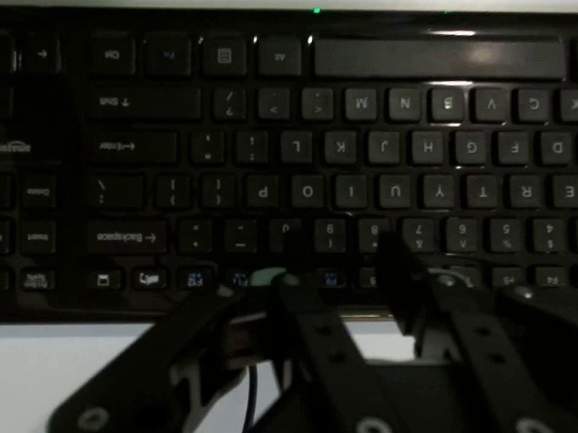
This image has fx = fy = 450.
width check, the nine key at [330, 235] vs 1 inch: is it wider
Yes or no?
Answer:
No
